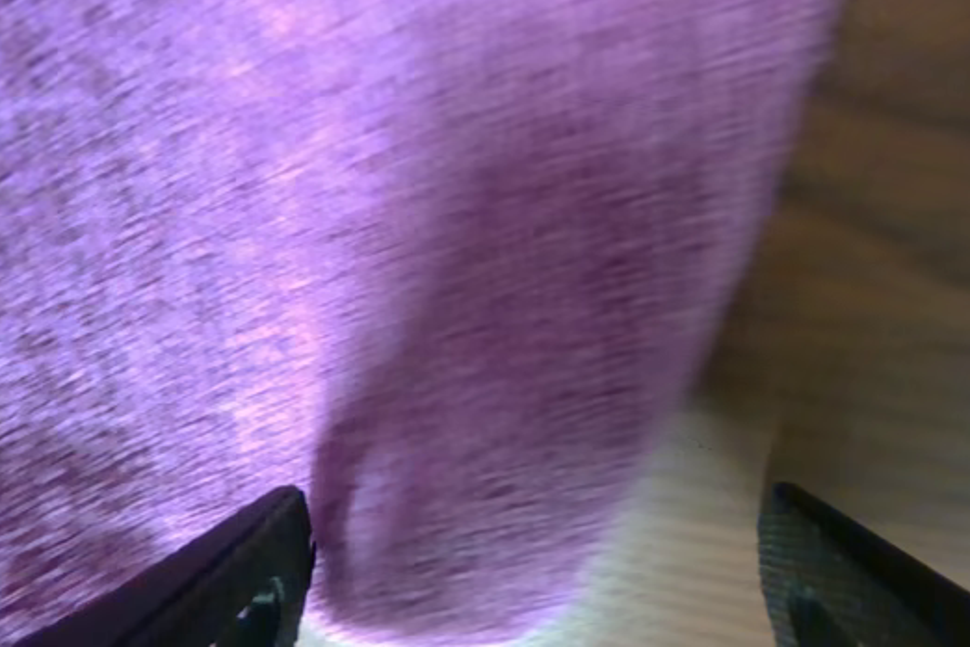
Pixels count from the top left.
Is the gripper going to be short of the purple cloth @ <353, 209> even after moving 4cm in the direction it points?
No.

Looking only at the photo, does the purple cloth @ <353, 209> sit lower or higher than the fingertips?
Higher.

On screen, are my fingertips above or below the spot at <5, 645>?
Above.

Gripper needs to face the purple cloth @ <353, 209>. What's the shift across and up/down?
Left by 2.7cm and up by 4.7cm.

